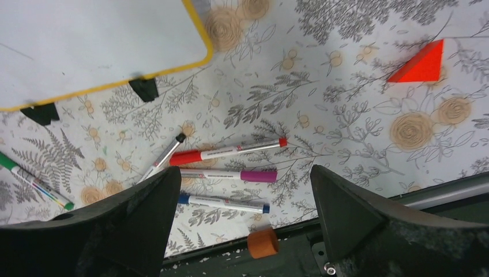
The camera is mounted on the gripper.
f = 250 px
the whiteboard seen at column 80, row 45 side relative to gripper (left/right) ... left
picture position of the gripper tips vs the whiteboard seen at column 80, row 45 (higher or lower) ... lower
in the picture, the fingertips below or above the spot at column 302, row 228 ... above
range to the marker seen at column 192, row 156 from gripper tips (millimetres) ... 156
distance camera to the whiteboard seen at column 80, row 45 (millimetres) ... 227
